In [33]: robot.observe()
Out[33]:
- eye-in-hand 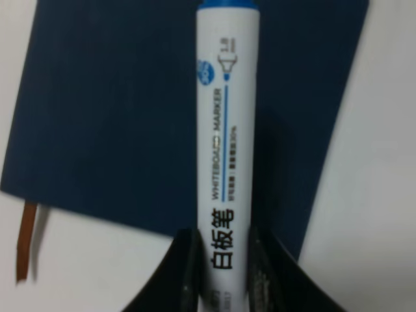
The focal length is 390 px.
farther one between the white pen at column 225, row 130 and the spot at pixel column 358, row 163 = The spot at pixel column 358, row 163.
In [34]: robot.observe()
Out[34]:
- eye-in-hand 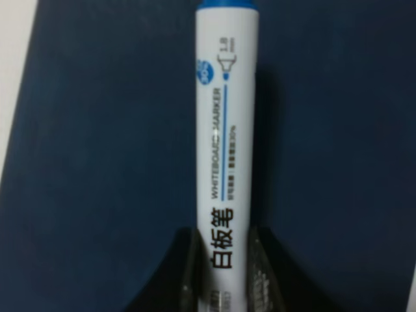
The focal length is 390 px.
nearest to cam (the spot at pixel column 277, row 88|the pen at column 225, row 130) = The pen at column 225, row 130.
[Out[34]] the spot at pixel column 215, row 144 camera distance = 100 mm.
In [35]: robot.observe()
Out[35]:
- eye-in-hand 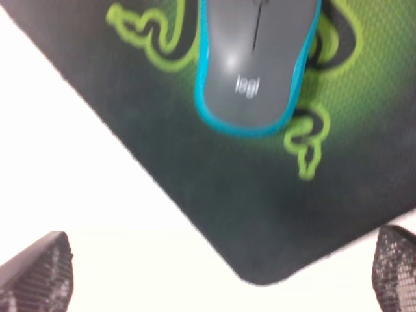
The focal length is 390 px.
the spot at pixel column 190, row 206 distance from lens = 254 mm.
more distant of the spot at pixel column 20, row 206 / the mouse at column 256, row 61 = The spot at pixel column 20, row 206.
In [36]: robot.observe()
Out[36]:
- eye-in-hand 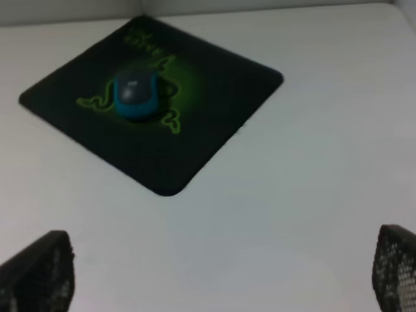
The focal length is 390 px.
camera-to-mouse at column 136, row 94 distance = 491 mm.
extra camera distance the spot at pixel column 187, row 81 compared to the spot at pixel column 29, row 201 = 120 mm.
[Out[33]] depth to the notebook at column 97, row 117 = 194 mm.
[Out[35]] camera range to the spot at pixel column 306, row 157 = 238 mm.
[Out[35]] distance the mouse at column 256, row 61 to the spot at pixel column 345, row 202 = 111 mm.
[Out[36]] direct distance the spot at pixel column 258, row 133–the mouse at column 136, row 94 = 159 mm.
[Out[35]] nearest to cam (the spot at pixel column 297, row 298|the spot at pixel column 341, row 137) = The spot at pixel column 341, row 137.
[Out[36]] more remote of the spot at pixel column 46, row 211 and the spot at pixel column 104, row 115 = The spot at pixel column 104, row 115.
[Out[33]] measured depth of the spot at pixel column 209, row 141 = 101 mm.
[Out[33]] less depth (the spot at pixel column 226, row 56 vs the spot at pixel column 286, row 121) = The spot at pixel column 226, row 56.
